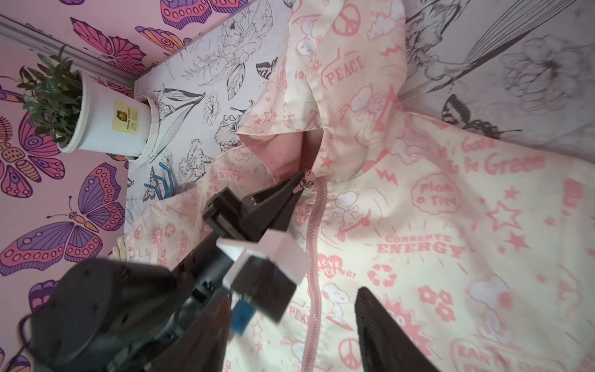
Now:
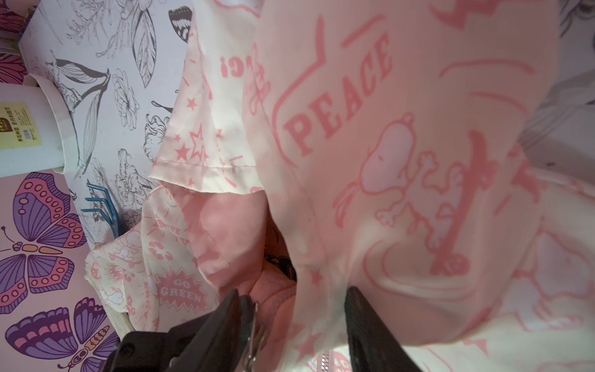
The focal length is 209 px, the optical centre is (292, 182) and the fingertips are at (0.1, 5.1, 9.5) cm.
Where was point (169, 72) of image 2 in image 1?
[248, 92]
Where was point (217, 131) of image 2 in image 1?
[284, 103]
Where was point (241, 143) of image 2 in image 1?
[295, 108]
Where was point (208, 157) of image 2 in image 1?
[277, 115]
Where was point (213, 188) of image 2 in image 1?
[276, 132]
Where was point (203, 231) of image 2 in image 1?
[269, 153]
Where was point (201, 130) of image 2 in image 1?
[272, 109]
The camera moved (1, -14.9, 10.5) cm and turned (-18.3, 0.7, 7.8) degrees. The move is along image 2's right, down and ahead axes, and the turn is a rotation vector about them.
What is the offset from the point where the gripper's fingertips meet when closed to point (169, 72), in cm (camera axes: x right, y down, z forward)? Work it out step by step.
Same point in image 1: (248, 92)
Lens distortion: small, but non-square pixels can throw off triangulation
Estimated depth: about 20.5 cm
Right of the camera: about -12.1 cm
Down from the camera: about -10.1 cm
Offset = (right, down, depth) - fingertips = (-12.1, -10.1, 20.5) - (0.1, 5.1, 9.5) = (-12.2, -15.2, 11.0) cm
Would the fingertips close on that exact spot? no
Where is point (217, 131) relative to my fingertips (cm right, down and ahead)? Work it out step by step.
Same point in image 1: (284, 103)
Lens distortion: small, but non-square pixels can throw off triangulation
Estimated depth: about 12.3 cm
Right of the camera: about -4.4 cm
Down from the camera: about -2.8 cm
Offset = (right, down, depth) - fingertips = (-4.4, -2.8, 12.3) - (0.1, 5.1, 9.5) = (-4.5, -7.9, 2.8) cm
Would the fingertips close on that exact spot? no
